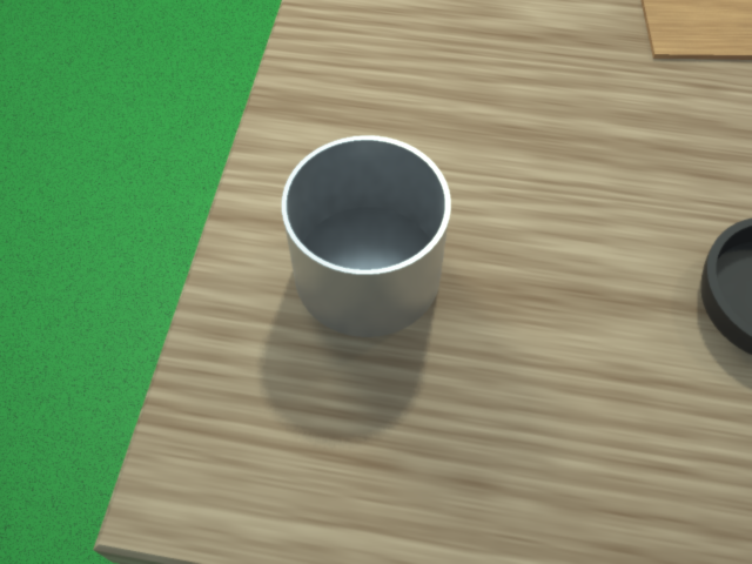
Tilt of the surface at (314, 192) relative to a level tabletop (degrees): 90 degrees
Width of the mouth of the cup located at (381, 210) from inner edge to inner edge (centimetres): 6 cm
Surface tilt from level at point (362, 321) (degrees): 90 degrees
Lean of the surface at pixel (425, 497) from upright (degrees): 90 degrees
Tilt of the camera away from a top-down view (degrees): 30 degrees
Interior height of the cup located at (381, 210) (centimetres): 5 cm
